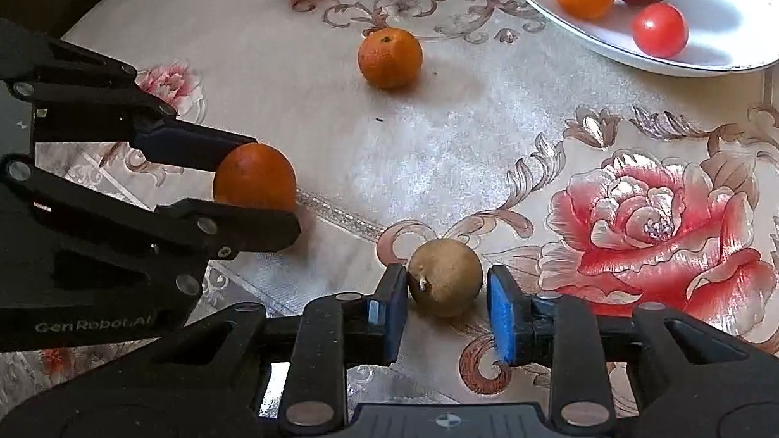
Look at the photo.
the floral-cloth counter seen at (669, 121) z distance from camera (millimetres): 212
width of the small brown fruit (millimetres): 24
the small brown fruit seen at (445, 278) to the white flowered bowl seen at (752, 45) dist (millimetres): 214
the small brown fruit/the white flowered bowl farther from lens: white flowered bowl
